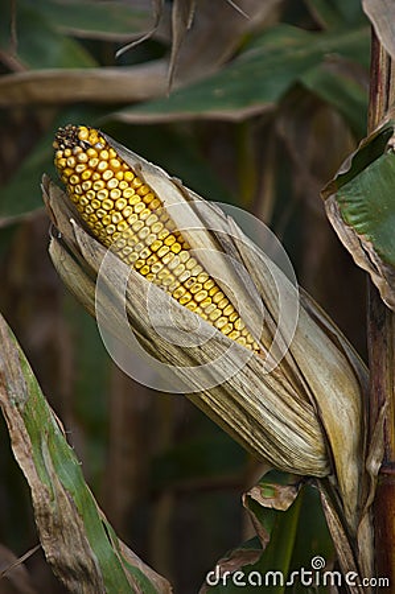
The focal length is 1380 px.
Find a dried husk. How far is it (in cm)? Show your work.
Position in the image: (254, 396)
Edge pixels: (44, 178), (365, 487)
Apparent size = √((365 − 44)² + (487 − 178)²) = 446 px
Physical size ≈ 21.8 cm
Depth = focal length × physical size ÷ apparent size = 1380 × 21.8 ÷ 446 = 67.5 cm
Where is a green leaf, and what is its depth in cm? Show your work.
Position in the image: (255, 75)
Edge pixels: (128, 120), (366, 31)
Apparent size = √((366 − 128)² + (120 − 31)²) = 254 px
Physical size ≈ 18.9 cm
Depth = focal length × physical size ÷ apparent size = 1380 × 18.9 ÷ 254 = 102.7 cm
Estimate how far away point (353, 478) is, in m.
0.679
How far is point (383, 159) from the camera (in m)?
0.649
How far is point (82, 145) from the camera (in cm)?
62.4
